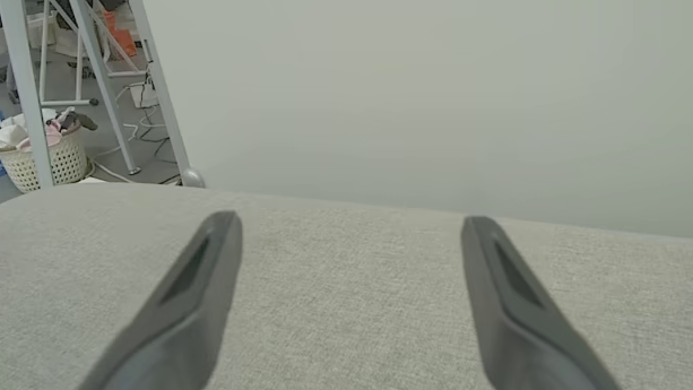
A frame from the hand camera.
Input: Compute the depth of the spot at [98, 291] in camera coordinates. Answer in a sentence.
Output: In camera coordinates, the spot at [98, 291] has a depth of 0.389 meters.
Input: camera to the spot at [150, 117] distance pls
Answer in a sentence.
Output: The z-distance from the camera to the spot at [150, 117] is 2.048 meters.
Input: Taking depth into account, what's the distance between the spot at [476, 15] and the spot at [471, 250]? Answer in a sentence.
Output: distance from the spot at [476, 15] to the spot at [471, 250] is roughly 0.510 meters
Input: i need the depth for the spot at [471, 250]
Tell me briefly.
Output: The spot at [471, 250] is at a depth of 0.103 meters.
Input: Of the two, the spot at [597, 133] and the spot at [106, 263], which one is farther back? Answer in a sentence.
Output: In terms of distance to the camera, between the spot at [597, 133] and the spot at [106, 263] the larger belongs to the spot at [597, 133].
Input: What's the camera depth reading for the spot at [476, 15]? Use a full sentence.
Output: The camera's distance to the spot at [476, 15] comes out to 0.562 meters.
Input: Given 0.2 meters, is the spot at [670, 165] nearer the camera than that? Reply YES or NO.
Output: NO
